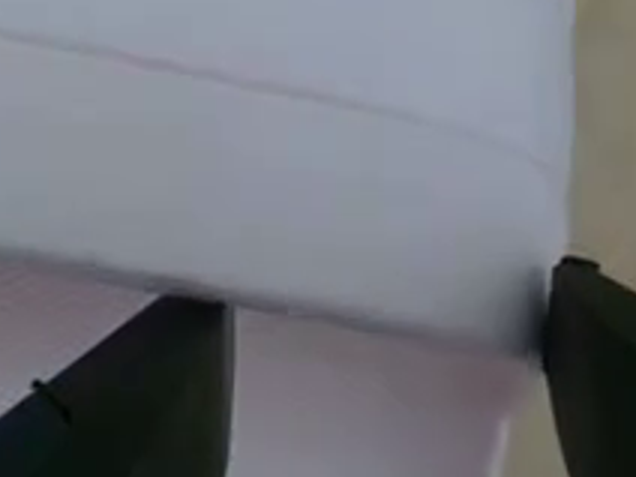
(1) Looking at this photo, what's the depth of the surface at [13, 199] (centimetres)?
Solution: 10.0
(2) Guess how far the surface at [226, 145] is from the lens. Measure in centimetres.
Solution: 10.5
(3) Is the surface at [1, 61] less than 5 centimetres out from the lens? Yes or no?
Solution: No.
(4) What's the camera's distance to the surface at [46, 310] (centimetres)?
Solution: 12.1
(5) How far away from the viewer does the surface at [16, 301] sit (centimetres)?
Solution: 12.1
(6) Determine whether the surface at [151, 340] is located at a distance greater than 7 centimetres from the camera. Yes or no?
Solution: Yes.
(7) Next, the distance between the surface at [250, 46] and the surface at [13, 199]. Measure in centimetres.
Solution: 3.1
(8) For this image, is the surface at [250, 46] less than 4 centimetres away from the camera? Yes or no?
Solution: No.
